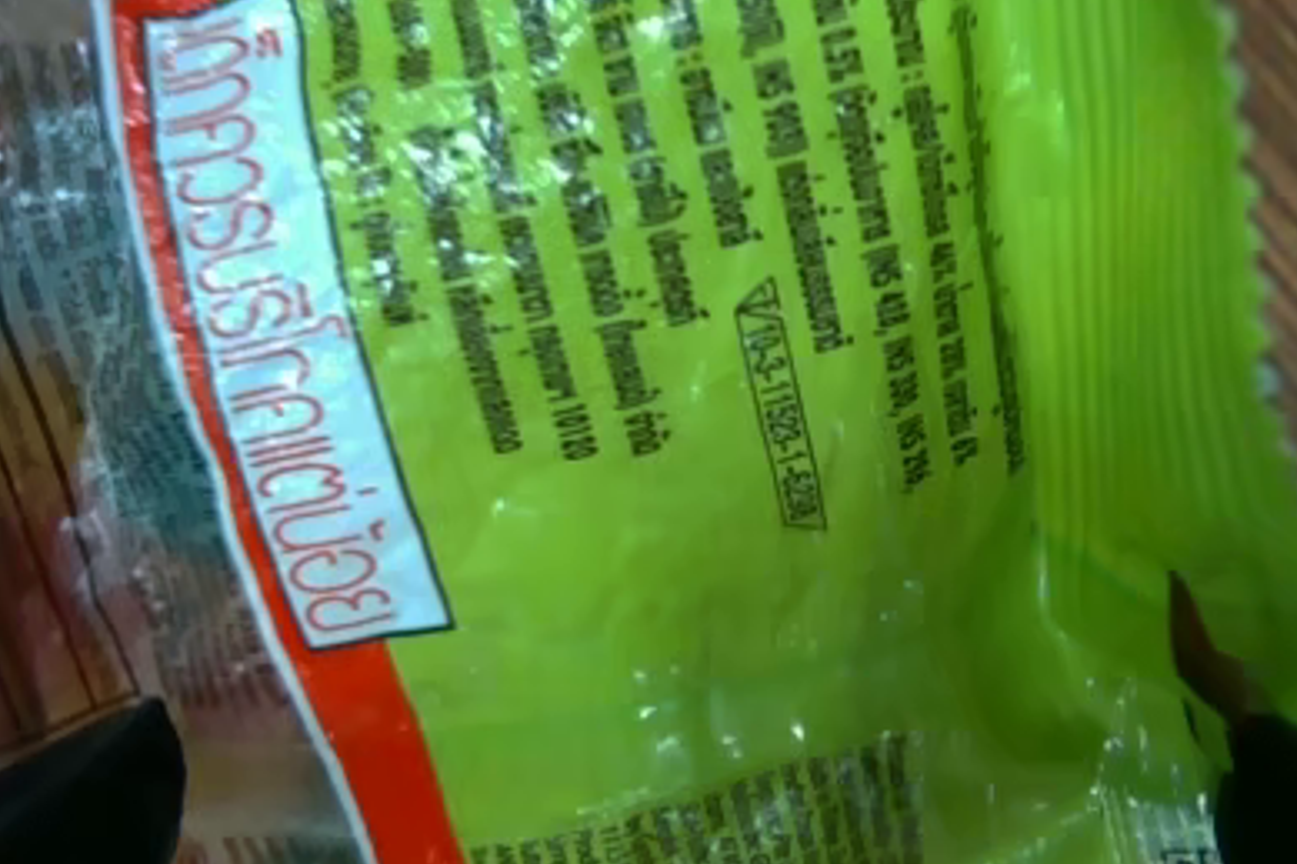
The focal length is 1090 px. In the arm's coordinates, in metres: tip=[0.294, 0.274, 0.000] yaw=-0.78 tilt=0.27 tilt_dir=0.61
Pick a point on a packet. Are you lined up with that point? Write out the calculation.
Packet: pixel (505, 358)
Where the gripper would land: (695, 737)
Offset right in the picture ≈ -0.016 m
Offset up in the picture ≈ 0.036 m
Picture right, in the arm's axes = (cos(yaw), sin(yaw)) = (cos(-0.78), sin(-0.78)) = (0.711, -0.703)
Picture up, in the arm's axes = (-sin(yaw), cos(yaw)) = (0.703, 0.711)
Move = offset right × picture right + offset up × picture up = -0.016 × (0.711, -0.703) + 0.036 × (0.703, 0.711) = (0.014, 0.037) m
Target = tip + move = (0.294, 0.274) + (0.014, 0.037) = (0.308, 0.311) m
Distance to move = √(0.014² + 0.037²) = 0.040 m
Lined up (within 0.02 m)? 0.040 ≥ 0.02, so no
